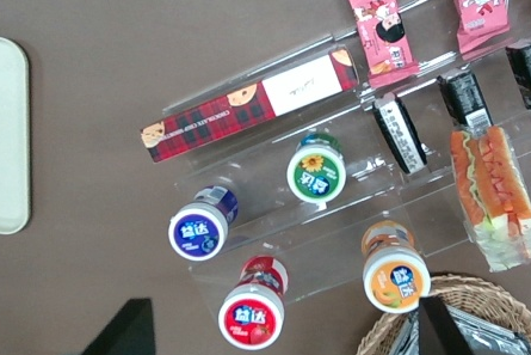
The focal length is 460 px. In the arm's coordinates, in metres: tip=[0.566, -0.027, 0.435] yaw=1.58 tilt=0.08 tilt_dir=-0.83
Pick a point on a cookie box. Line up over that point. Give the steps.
Cookie box: at (248, 105)
Where the gripper would land: (328, 144)
Offset right in the image ≈ -0.084 m
Offset up in the image ≈ 0.034 m
Image right, in the arm's axes = (cos(yaw), sin(yaw)) = (cos(1.58), sin(1.58)) = (-0.009, 1.000)
Image up, in the arm's axes = (-sin(yaw), cos(yaw)) = (-1.000, -0.009)
Move = offset right · image right + offset up · image up = -0.084 · (-0.009, 1.000) + 0.034 · (-1.000, -0.009) = (-0.033, -0.084) m
Target = tip + move = (0.566, -0.027) + (-0.033, -0.084) = (0.533, -0.111) m
Distance to move = √((-0.033)² + (-0.084)²) = 0.090 m
Already lined up (within 0.02 m)? 0.090 ≥ 0.02, so no
